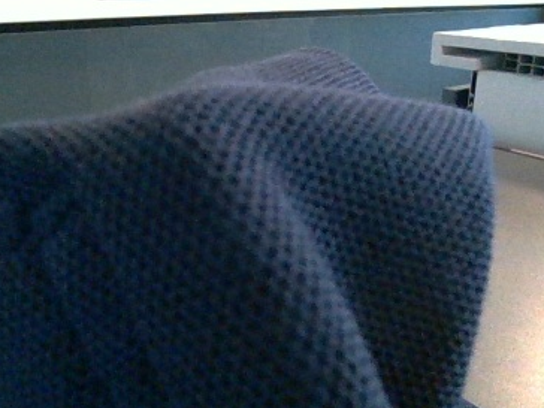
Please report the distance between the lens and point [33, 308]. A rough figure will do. about 63 mm
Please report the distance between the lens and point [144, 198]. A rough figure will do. about 60 mm
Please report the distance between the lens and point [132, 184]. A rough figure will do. about 60 mm
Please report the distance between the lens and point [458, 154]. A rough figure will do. about 67 mm
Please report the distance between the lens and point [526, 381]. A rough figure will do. about 270 mm
